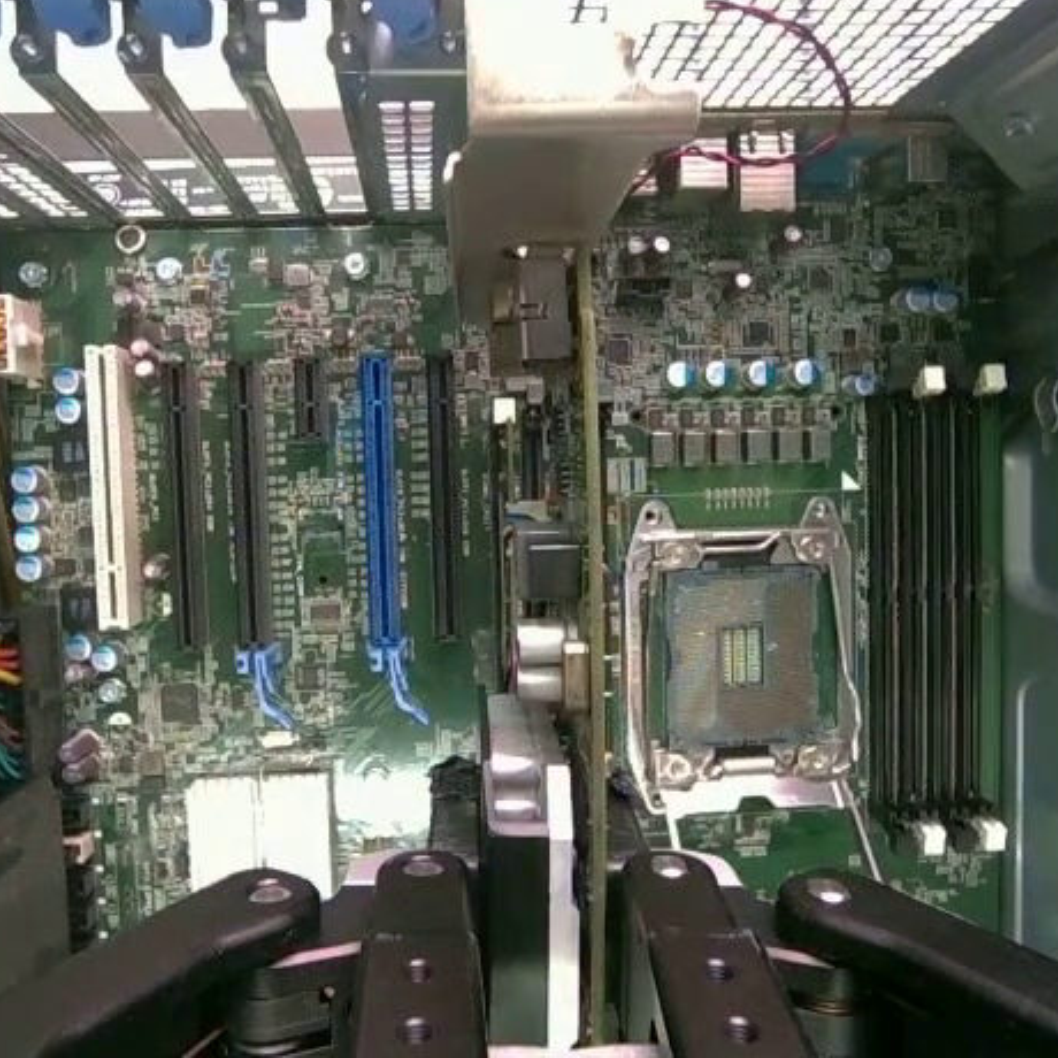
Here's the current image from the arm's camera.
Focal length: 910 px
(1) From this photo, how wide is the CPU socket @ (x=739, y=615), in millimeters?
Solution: 75
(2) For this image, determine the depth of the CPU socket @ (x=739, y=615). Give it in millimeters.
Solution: 296
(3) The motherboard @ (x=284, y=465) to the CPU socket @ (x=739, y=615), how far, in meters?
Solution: 0.15
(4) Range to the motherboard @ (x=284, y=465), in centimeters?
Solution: 29
